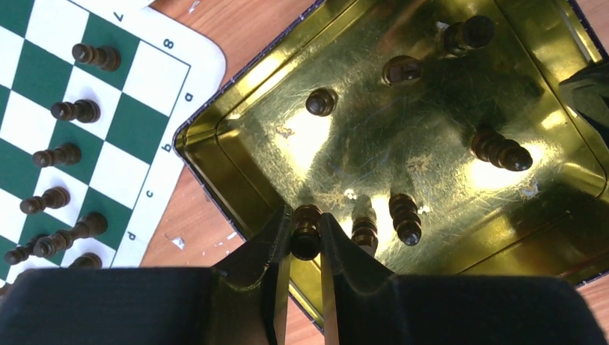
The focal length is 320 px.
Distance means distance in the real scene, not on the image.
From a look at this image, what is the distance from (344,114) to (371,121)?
0.02 meters

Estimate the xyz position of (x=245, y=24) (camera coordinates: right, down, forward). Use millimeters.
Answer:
(-37, -92, 201)

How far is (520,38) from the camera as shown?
0.18 meters

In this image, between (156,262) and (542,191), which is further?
(156,262)

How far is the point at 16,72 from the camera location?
0.22 meters

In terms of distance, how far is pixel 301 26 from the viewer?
15.8cm

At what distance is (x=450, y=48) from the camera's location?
168 mm

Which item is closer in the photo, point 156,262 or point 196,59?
point 196,59

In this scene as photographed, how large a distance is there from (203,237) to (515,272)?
0.665 feet

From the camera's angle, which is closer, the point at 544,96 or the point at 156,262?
the point at 544,96

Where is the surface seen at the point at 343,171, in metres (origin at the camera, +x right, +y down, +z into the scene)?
(0.024, 0.000, 0.205)

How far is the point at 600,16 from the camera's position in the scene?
0.589 feet

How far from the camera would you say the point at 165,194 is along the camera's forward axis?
227 millimetres

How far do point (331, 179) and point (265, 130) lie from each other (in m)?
0.05

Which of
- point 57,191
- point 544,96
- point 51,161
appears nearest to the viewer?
point 544,96

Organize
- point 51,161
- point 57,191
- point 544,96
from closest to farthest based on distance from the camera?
point 544,96
point 51,161
point 57,191

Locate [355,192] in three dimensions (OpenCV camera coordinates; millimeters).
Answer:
(33, 13, 207)

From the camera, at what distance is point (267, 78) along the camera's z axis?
0.19 metres

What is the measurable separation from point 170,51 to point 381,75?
0.13 m

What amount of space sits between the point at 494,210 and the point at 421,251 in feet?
0.17

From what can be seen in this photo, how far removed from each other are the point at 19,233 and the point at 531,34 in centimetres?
37.3

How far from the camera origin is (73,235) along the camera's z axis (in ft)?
0.69

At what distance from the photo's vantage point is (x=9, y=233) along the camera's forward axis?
0.812 ft
